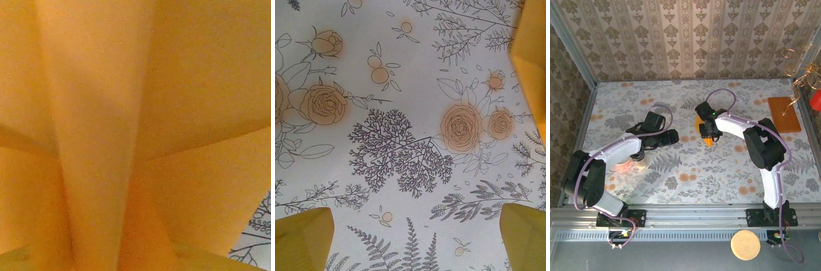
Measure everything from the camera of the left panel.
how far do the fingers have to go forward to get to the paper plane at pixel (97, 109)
0.4 in
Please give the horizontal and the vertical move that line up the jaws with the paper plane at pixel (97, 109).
Left: 0.1 in / up: 1.7 in
